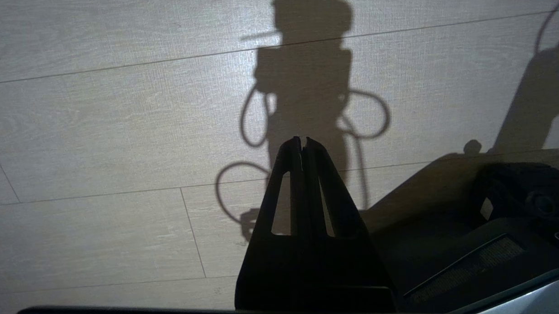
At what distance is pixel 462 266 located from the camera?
0.293m

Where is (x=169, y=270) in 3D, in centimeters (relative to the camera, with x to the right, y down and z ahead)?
(-20.6, 21.3, 54.9)

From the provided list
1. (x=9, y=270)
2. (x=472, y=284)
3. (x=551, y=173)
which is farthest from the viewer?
(x=9, y=270)

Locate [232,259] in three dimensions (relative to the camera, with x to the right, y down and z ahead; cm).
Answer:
(-8.6, 18.6, 53.5)

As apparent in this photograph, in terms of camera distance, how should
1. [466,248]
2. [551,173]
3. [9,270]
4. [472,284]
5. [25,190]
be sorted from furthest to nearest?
[9,270] → [25,190] → [551,173] → [466,248] → [472,284]

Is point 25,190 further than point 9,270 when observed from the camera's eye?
No

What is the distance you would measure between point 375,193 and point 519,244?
8.70 inches

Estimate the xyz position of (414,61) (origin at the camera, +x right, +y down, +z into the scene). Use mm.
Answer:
(184, -130, 406)

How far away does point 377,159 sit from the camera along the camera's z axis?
45.9 centimetres

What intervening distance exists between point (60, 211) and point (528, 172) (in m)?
0.721

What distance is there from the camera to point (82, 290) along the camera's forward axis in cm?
57.6

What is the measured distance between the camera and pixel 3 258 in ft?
1.805

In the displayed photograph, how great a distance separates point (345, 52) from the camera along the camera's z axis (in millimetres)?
402

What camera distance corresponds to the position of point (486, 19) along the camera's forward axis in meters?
0.385

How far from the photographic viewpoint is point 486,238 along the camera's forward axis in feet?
0.972

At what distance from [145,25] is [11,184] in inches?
14.35

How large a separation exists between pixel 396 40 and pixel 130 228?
518 millimetres

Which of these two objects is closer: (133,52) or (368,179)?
(133,52)

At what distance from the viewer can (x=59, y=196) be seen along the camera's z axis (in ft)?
1.619

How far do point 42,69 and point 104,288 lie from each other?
416 millimetres

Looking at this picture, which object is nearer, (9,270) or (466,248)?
(466,248)

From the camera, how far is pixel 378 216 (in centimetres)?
49.7

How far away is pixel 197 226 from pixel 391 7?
440 millimetres
